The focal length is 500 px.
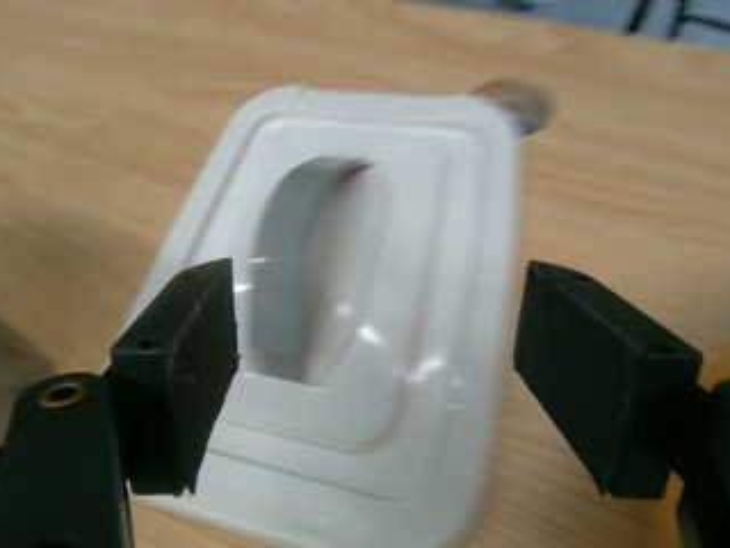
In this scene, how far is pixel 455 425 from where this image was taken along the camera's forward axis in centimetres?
20.3

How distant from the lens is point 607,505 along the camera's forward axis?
0.184 m

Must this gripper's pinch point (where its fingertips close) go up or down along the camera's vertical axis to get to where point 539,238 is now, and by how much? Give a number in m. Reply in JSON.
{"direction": "up", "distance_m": 0.023}

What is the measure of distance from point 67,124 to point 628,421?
36.8cm

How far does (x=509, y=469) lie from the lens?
19.3 centimetres

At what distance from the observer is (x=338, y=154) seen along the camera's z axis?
0.285 meters

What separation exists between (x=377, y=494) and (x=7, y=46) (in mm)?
447

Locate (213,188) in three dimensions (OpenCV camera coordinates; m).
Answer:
(-0.087, -0.049, 0.280)

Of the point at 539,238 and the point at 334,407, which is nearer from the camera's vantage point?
the point at 334,407

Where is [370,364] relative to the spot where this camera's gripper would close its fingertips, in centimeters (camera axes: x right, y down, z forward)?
(0.2, 3.3, 10.6)

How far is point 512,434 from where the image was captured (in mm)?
199

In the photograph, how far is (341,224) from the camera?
10.19 inches

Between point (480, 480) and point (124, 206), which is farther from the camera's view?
point (124, 206)

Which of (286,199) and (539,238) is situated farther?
(539,238)

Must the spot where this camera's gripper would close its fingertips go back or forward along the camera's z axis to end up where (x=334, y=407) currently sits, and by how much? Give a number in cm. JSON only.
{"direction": "forward", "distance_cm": 9.7}

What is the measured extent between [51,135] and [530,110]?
307 mm

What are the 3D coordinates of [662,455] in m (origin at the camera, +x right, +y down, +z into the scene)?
(0.043, 0.027, 0.075)

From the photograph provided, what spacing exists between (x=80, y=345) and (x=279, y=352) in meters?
0.102

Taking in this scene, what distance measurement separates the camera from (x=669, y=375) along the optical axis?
0.240 feet

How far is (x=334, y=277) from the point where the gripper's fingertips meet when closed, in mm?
131

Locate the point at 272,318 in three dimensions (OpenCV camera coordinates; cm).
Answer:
(-3.8, 1.8, 20.1)

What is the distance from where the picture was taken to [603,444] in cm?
8.1

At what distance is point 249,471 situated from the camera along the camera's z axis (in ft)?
0.652

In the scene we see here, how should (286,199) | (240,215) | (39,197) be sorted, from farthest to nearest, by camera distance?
(39,197) → (240,215) → (286,199)

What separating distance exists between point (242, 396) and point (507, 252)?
140 millimetres

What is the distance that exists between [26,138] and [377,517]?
0.328 m

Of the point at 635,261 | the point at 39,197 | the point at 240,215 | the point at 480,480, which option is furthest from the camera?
the point at 39,197
